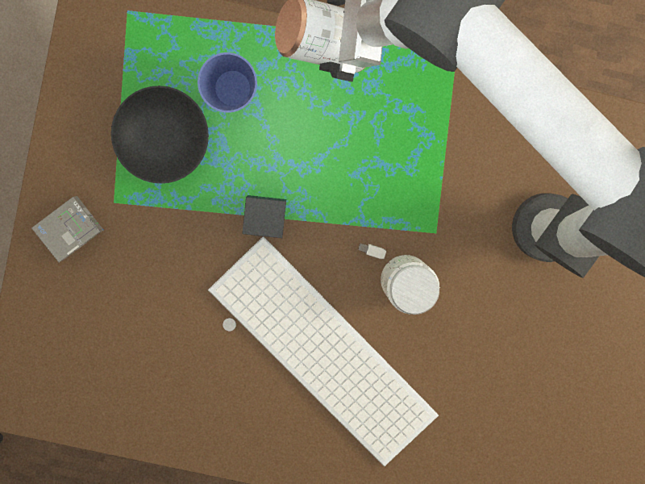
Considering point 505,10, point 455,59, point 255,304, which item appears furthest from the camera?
point 505,10

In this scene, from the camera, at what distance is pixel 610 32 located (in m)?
1.98

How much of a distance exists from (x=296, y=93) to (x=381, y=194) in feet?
0.72

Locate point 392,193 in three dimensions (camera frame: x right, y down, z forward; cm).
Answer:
(11.8, -8.3, 137.0)

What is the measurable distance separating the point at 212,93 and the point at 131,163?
17.5cm

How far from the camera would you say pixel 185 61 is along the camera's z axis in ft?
4.37

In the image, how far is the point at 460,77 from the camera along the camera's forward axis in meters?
1.35

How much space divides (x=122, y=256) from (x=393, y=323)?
0.47 m

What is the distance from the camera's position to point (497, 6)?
2.604 feet

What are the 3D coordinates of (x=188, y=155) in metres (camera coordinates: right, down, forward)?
(-0.222, -0.143, 1.339)

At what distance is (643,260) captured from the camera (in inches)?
28.53

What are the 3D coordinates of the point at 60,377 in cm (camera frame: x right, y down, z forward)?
(-44.7, 23.1, 138.3)

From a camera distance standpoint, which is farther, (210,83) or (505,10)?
(505,10)

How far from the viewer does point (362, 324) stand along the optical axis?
4.570 feet

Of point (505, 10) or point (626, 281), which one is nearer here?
point (626, 281)

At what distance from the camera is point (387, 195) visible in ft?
4.49

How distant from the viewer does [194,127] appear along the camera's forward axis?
1.33 m

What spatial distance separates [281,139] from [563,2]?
0.99m

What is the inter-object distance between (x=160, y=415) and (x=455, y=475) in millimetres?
528

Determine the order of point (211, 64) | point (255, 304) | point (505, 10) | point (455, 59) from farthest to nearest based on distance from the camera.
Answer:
point (505, 10) > point (255, 304) > point (211, 64) > point (455, 59)

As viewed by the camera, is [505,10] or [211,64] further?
[505,10]

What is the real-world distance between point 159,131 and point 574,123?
77.9 centimetres

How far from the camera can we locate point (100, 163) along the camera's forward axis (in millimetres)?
1346
